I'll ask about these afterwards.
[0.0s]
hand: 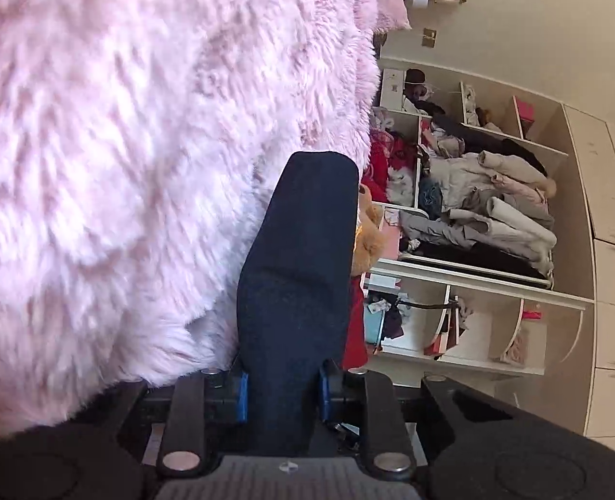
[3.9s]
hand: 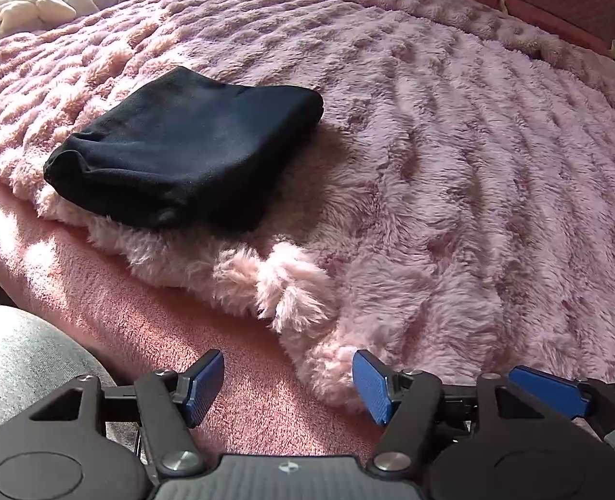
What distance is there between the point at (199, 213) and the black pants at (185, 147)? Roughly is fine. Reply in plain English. ~71 millimeters
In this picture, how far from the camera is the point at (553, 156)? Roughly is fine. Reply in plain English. Roughly 310 millimeters.
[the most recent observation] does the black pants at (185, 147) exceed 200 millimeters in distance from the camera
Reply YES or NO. YES
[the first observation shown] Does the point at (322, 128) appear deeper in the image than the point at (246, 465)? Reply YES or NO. YES
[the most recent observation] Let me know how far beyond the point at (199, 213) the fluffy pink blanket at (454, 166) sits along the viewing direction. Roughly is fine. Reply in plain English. Just about 50 millimeters.
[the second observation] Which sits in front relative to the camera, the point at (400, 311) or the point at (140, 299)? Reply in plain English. The point at (400, 311) is in front.
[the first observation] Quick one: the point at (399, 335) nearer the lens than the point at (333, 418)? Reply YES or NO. NO
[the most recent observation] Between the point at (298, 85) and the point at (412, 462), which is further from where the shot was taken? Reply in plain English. The point at (298, 85) is further.
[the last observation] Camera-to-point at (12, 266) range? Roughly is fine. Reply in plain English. Around 269 millimeters.
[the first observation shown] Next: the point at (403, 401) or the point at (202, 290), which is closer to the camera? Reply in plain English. The point at (403, 401) sits closer.
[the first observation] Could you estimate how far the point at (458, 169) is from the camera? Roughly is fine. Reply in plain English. Roughly 2051 millimeters.
